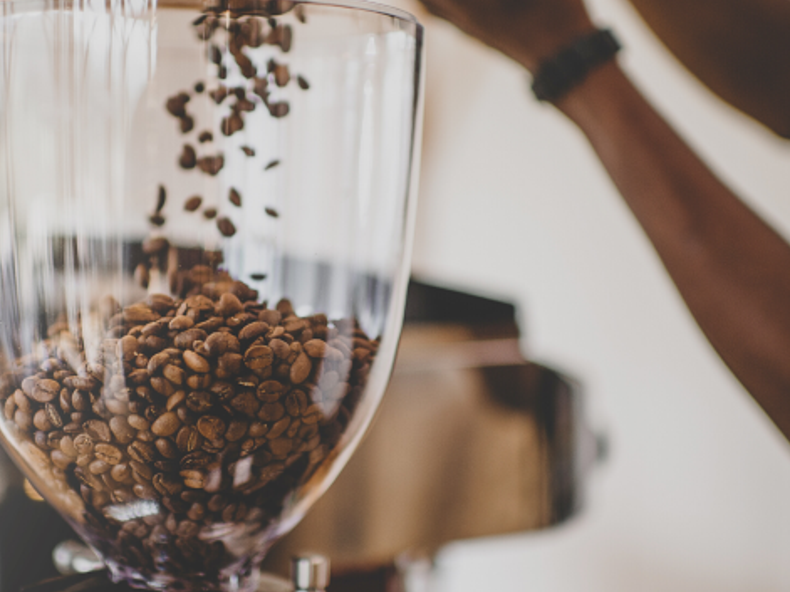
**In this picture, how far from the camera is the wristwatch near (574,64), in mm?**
Approximately 817 mm

